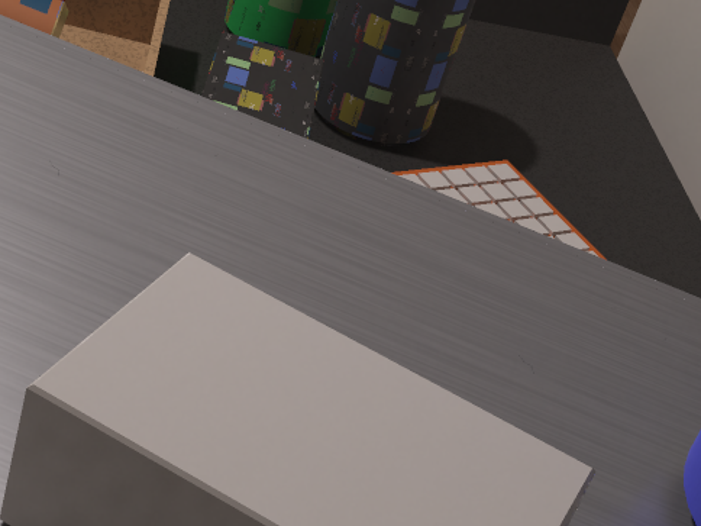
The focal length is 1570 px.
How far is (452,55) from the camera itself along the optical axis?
102.2cm

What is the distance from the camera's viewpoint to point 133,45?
41.55 inches

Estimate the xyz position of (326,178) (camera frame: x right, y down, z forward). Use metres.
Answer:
(-0.006, -0.023, 0.425)

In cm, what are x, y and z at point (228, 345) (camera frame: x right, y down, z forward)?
(-2.3, 1.6, 30.0)

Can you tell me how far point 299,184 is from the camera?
0.42 m

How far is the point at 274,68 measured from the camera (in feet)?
3.10

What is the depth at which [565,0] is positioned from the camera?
2.41 m

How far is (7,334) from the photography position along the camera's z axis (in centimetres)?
33.9

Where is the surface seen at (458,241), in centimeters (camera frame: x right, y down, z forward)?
(2.9, -0.6, 41.8)

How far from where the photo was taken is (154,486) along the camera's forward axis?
0.27 meters

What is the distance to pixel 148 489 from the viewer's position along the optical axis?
0.27 m

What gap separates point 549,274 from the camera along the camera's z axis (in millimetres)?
417
